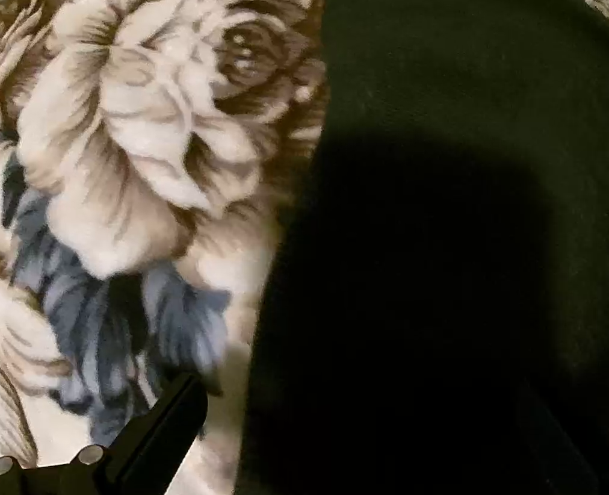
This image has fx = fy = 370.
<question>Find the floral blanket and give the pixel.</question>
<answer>x=128, y=111</answer>
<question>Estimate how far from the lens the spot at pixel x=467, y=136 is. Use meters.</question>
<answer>The camera is 0.131 m from the spot at pixel x=467, y=136.</answer>
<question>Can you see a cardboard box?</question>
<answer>No.</answer>
